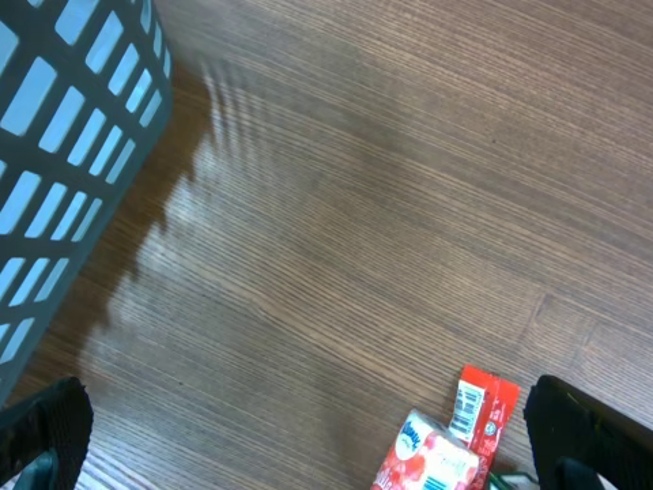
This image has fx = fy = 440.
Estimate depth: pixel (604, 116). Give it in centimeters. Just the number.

30.1

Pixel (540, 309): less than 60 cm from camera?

yes

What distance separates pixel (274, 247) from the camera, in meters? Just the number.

0.285

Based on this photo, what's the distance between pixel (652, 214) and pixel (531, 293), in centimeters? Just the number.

9.8

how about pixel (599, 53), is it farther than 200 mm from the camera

yes

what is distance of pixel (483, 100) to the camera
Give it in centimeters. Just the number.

30.0

